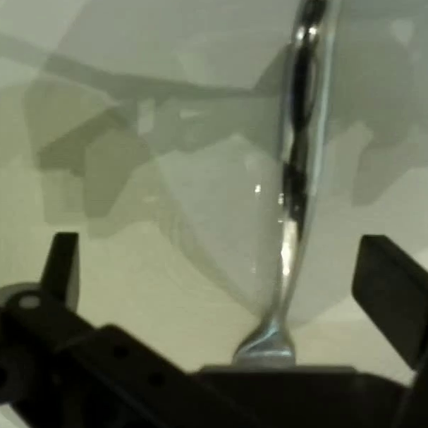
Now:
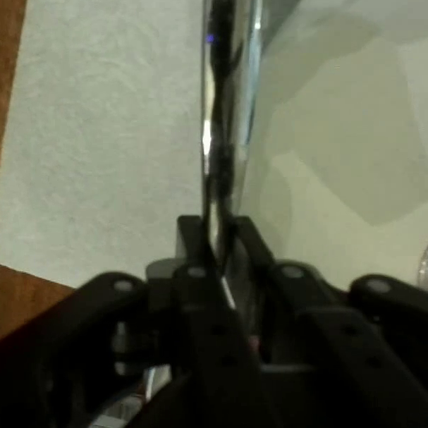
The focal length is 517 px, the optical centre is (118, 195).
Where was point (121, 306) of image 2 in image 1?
on the gripper
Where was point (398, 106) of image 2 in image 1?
[160, 185]
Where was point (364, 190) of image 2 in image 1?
[142, 293]
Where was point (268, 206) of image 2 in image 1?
hidden
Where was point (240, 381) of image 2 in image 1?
on the gripper
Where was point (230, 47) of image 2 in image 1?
moved
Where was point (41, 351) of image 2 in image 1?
on the gripper
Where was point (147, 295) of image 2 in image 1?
on the gripper
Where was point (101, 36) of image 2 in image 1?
out of view
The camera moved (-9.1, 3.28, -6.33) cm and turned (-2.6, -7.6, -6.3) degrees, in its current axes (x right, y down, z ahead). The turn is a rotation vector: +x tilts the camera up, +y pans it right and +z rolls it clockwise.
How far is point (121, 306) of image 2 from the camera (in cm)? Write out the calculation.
In image 1: it moves with the camera, so can't triangulate
Estimated depth ≈ 11.2 cm
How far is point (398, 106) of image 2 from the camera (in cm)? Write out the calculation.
In image 1: (160, 185)
Lens distortion: small
Corrected for the turn = (160, 185) rotated by (2.6, 7.6, 6.3) degrees = (232, 170)
Shift in x = 232 - 398 = -166 px
Pixels from centre = 232 - 118 = 114 px
Depth = (focal length · move right - pixels from centre · move ahead) / shift = (517 · (-9.1) - 114 · (-6.33)) / (-166) = (-4704.7 - (-721.62)) / (-166) = -3983.08 / (-166) = 24.0 cm
